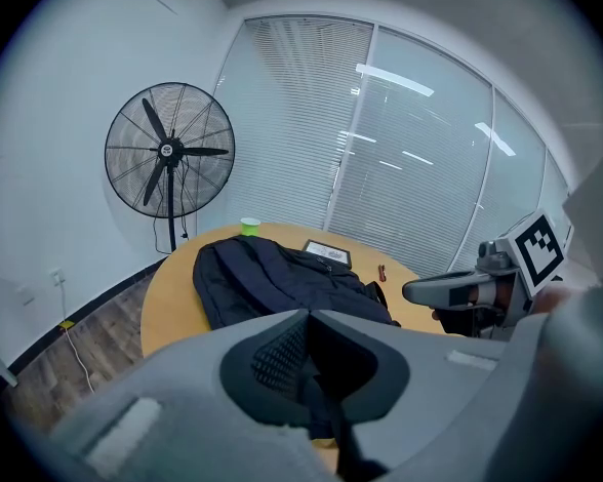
Prompt: Figure out whether the surface at (x=390, y=151) or the surface at (x=244, y=230) is nearer the camera.
Response: The surface at (x=244, y=230).

Prompt: From the camera's point of view, which is nearer: the surface at (x=249, y=247) or the surface at (x=388, y=116)?
Response: The surface at (x=249, y=247).

Prompt: the depth at the surface at (x=358, y=139)?
Response: 80.2 centimeters.

